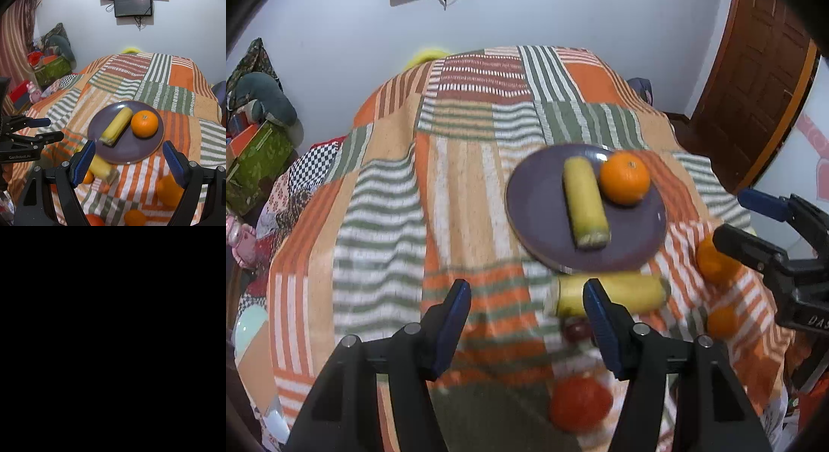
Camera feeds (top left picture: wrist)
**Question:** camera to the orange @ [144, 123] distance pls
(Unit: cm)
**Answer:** 22.6 centimeters or so.

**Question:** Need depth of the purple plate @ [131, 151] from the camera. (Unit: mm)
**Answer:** Estimated at 224 millimeters.

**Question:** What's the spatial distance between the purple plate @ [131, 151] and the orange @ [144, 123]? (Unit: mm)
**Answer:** 65 millimeters or so.

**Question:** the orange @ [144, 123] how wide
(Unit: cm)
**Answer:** Approximately 6.3 centimeters.

